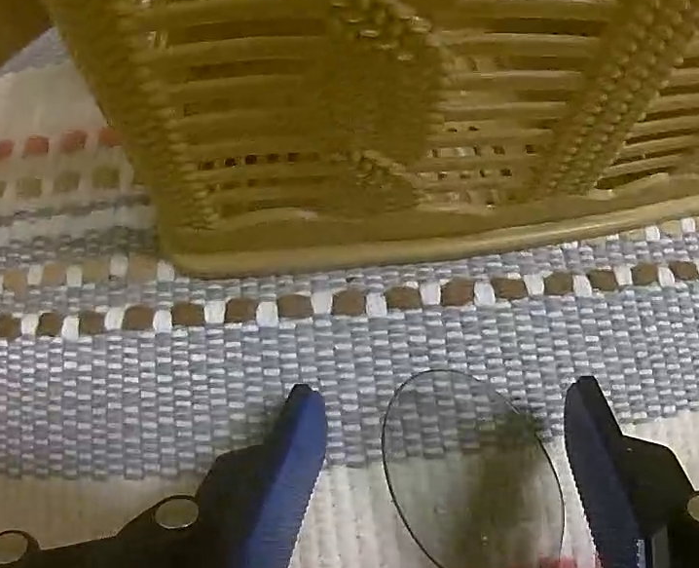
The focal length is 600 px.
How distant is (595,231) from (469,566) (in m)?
0.088

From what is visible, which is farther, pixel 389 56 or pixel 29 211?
pixel 29 211

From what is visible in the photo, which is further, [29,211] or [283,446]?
[29,211]

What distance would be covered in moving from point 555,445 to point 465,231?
5.5 cm

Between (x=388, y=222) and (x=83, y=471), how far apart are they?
92mm

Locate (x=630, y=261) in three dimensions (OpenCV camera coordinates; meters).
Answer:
(0.073, -0.005, 0.144)

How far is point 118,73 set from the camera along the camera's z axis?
0.262 ft

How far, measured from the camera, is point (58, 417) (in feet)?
0.427

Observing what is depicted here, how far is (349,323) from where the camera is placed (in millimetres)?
138

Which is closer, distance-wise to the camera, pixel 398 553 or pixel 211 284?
pixel 398 553

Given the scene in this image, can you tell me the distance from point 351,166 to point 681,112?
0.067 meters

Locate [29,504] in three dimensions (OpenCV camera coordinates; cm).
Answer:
(-7.8, 5.2, 12.2)

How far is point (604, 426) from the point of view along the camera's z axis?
0.098 metres

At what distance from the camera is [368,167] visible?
10.9 cm

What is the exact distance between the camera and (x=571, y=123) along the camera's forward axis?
9.9 centimetres

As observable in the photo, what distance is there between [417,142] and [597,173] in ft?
0.145

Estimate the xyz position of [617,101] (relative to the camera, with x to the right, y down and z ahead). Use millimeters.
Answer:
(46, -32, 94)

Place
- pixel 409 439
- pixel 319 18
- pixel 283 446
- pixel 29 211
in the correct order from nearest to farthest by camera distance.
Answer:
pixel 319 18 → pixel 283 446 → pixel 409 439 → pixel 29 211

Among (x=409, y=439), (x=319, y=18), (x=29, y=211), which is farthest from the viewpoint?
(x=29, y=211)

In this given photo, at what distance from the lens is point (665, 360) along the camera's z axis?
0.441 feet

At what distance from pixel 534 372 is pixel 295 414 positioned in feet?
0.190

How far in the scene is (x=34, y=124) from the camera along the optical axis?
16.0 cm

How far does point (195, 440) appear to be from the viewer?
0.424 ft
